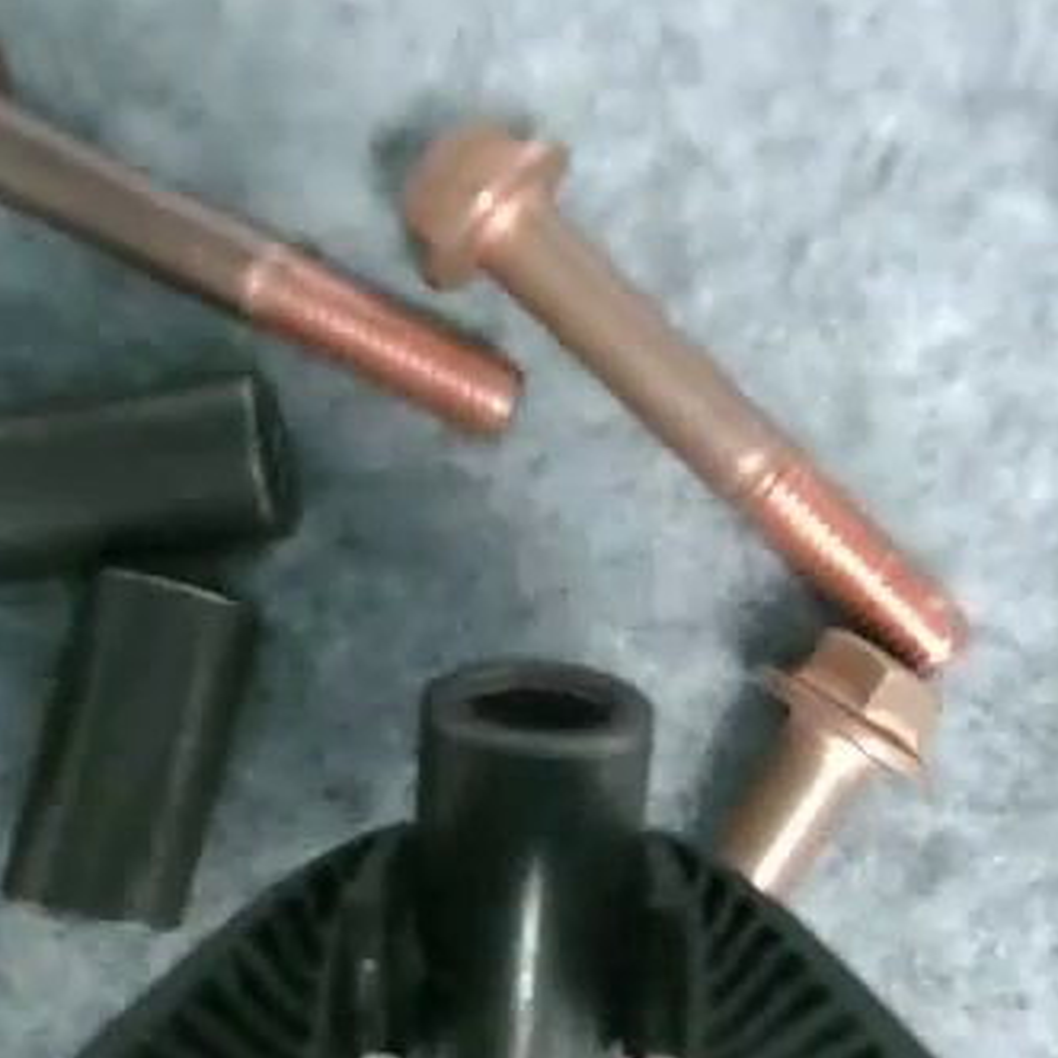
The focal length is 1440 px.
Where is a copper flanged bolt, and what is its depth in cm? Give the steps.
Location: (477, 199)
Edge pixels: (429, 148), (945, 663)
Span in the image = sqrt((945 - 429)^2 + (663 - 148)^2) = 729 px
Real span ≈ 7.3 cm
Distance = focal length * real span / span in the image = 1440 * 7.3 / 729 = 14.4 cm
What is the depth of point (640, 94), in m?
0.156
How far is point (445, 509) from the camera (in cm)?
15.3
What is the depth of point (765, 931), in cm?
11.2
